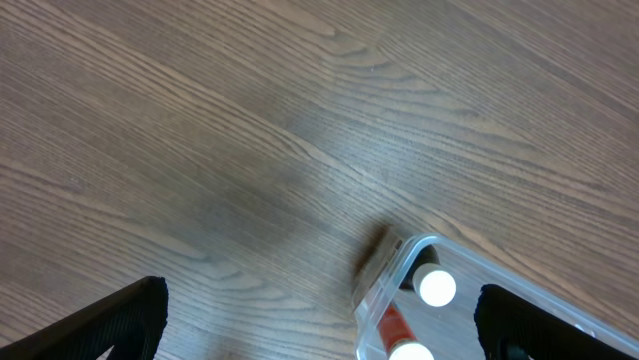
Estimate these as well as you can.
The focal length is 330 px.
**Which way, and how far, should the hand shift sideways to be centered on the container at <442, 324>?**
145 mm to the right.

**wrist view, fingers at the container at <442, 324>, up or down?**
Down.

**find the forward offset of the container at <442, 324> from the fingertips along the tool axis**
199 mm.

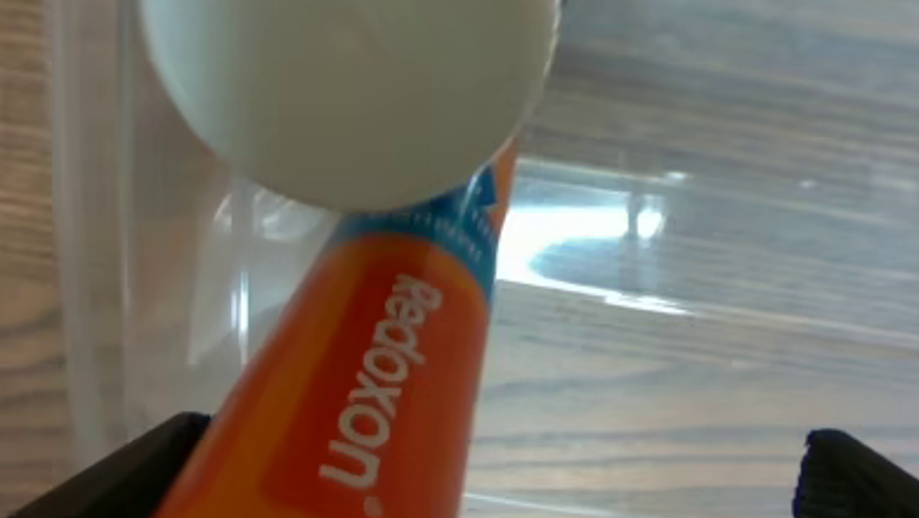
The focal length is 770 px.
**Which way, and how far, should the hand shift sideways to be centered on the container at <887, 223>?**
91 mm to the right.

**find the forward offset of the container from the fingertips along the tool axis**
90 mm.

